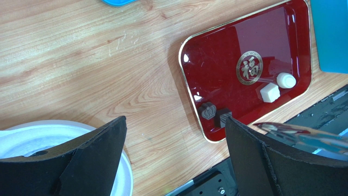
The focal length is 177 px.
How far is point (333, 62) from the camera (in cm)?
32.7
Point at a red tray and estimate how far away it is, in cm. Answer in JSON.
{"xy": [212, 53], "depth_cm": 25.9}
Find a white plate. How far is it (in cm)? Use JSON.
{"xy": [24, 139], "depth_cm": 19.0}
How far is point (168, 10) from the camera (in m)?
0.226
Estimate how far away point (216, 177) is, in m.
0.315
